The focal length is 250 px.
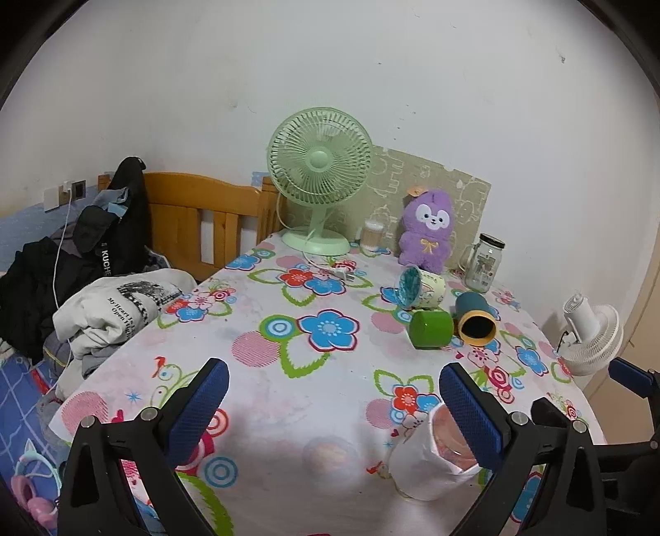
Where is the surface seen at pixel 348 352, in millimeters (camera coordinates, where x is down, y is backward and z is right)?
(79, -305, 20)

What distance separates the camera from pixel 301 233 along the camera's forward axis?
63.0cm

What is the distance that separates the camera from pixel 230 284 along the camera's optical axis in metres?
0.389

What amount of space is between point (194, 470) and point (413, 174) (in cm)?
73.7

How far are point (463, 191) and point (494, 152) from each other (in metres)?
0.163

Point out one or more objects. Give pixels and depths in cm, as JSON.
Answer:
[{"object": "white cup", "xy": [429, 462], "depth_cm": 12.8}]

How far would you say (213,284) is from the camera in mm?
380

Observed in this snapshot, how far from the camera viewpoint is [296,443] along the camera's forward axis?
18.5 centimetres

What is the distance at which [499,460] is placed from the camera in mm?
51

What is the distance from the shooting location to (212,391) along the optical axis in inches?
3.55

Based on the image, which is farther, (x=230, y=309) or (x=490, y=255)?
(x=490, y=255)

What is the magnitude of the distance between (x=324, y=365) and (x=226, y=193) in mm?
631

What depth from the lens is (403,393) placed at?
0.255 m

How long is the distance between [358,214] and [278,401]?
58.2cm

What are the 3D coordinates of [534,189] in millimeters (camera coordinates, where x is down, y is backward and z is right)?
(-302, -548, 617)

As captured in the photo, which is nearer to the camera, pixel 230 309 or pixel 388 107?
pixel 230 309

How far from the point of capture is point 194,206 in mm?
714

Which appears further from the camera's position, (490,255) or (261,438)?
(490,255)
